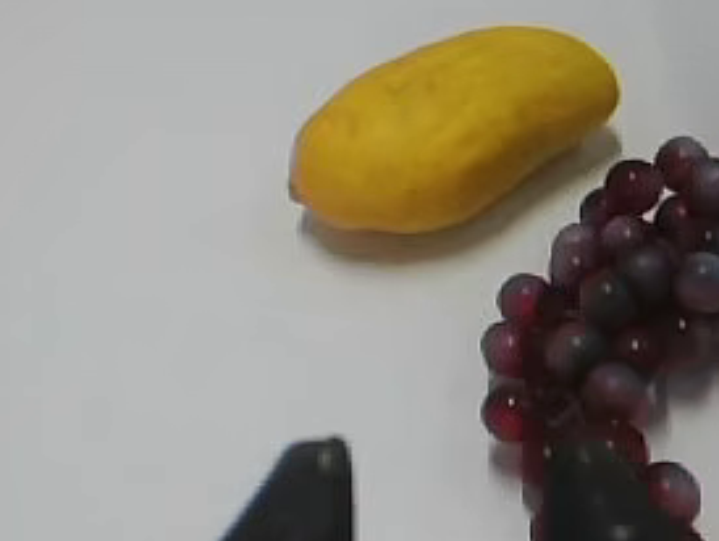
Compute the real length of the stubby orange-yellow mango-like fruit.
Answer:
approx. 11.3 centimeters
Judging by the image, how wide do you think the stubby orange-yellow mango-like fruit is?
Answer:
approx. 6.0 centimeters
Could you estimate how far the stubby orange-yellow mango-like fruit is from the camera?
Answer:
approx. 41.8 centimeters
